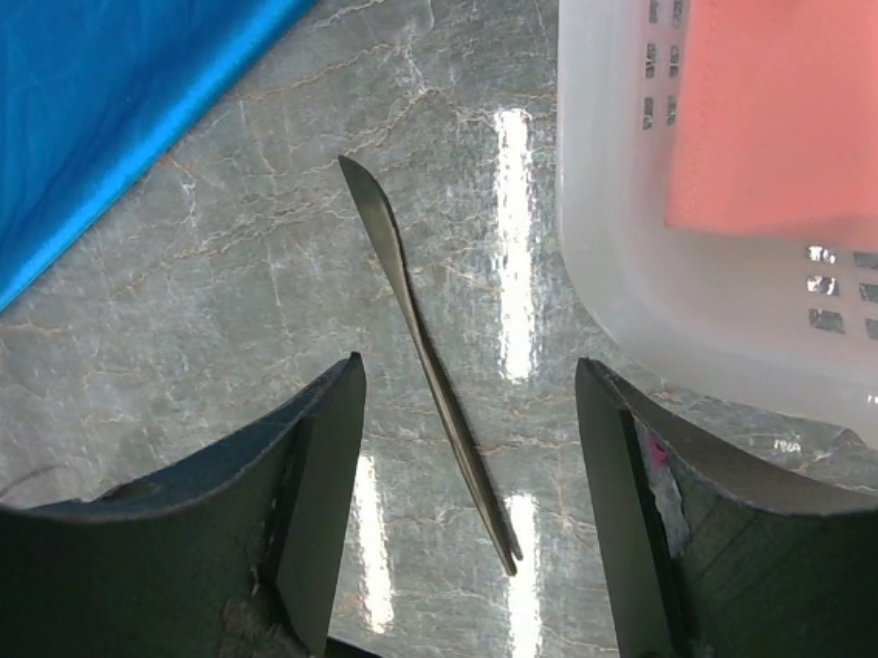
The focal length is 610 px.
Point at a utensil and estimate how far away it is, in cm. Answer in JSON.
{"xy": [375, 209], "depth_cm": 26.5}
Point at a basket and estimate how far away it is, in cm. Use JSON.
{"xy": [849, 339], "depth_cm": 11.7}
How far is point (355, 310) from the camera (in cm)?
28.7
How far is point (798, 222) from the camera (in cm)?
12.1
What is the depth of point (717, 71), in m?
0.121
